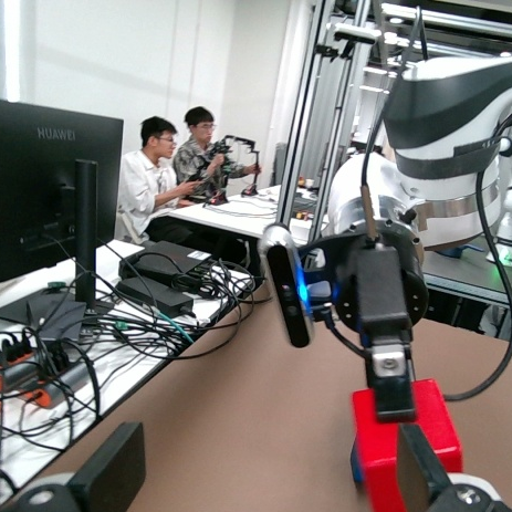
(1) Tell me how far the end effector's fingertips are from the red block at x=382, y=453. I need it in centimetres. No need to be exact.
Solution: ~17 centimetres.
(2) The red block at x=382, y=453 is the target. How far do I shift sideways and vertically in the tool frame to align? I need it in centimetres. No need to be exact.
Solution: 7 centimetres to the right; 8 centimetres down.
